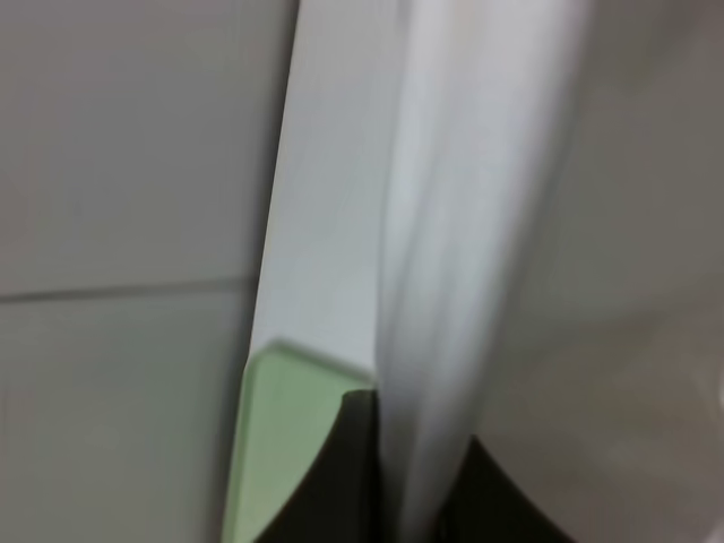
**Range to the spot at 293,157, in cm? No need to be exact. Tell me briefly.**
The distance between the lens and the spot at 293,157 is 64 centimetres.

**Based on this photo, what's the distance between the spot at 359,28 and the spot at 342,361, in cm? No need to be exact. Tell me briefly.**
distance from the spot at 359,28 to the spot at 342,361 is roughly 29 centimetres

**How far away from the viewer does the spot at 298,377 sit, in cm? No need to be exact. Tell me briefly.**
The camera is separated from the spot at 298,377 by 65 centimetres.

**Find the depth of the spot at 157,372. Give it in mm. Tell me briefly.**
The camera is separated from the spot at 157,372 by 617 millimetres.

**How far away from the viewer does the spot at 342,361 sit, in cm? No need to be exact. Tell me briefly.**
The distance from the camera to the spot at 342,361 is 61 centimetres.

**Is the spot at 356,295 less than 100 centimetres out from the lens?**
yes

